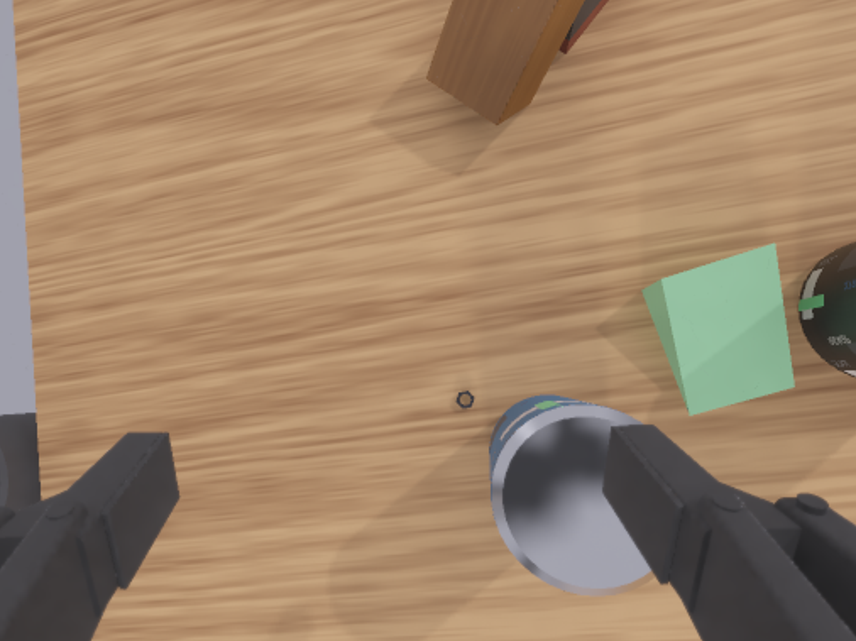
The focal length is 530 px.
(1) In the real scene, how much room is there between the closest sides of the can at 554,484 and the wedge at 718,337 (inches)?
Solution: 1.8 in
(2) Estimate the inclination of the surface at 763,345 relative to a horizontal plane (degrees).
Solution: 25 deg
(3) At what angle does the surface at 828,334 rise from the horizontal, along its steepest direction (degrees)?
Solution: 90 deg
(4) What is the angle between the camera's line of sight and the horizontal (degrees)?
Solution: 81 deg
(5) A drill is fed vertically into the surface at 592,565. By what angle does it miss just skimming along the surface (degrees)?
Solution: 90 deg
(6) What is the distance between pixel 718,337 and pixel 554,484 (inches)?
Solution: 6.0 in
